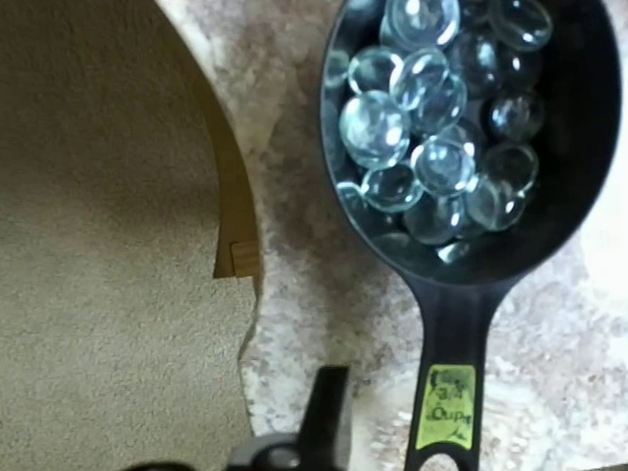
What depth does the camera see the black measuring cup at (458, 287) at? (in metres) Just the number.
0.190
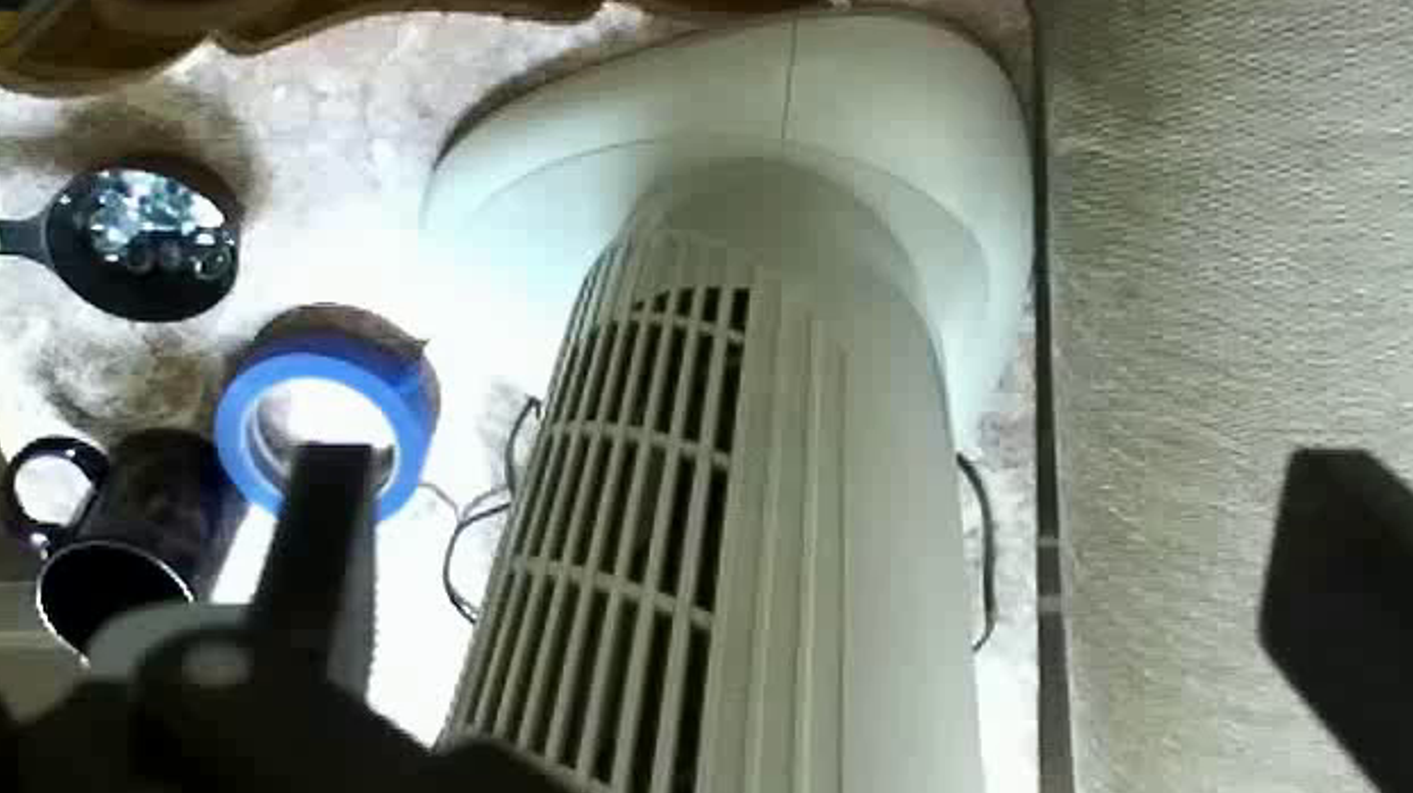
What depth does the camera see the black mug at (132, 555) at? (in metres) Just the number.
0.861
